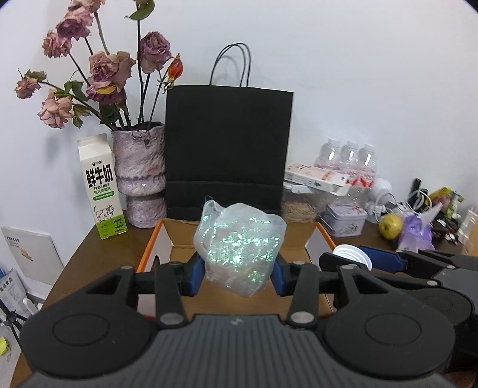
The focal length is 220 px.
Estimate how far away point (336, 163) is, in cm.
56.6
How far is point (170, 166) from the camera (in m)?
0.453
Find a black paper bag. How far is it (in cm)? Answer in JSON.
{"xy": [228, 149], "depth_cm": 44.6}
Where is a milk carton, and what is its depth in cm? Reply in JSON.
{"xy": [100, 185], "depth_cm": 41.3}
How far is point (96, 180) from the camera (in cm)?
40.3
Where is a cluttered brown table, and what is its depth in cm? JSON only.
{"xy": [99, 254], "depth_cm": 41.0}
